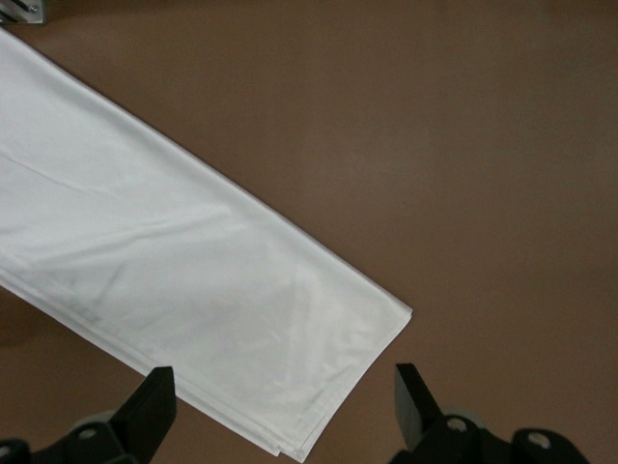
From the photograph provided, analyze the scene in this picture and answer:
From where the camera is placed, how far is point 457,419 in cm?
10.8

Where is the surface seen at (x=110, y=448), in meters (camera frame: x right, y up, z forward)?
(-0.051, -0.055, 0.094)

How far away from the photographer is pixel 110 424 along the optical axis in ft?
0.36

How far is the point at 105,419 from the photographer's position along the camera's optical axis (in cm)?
11.2

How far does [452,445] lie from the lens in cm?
9.5

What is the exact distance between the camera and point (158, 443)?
13.3cm

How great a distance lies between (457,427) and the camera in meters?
0.10

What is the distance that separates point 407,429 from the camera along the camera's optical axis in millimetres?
130

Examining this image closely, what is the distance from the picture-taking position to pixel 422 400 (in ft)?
0.39

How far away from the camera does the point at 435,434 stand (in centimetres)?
10.0
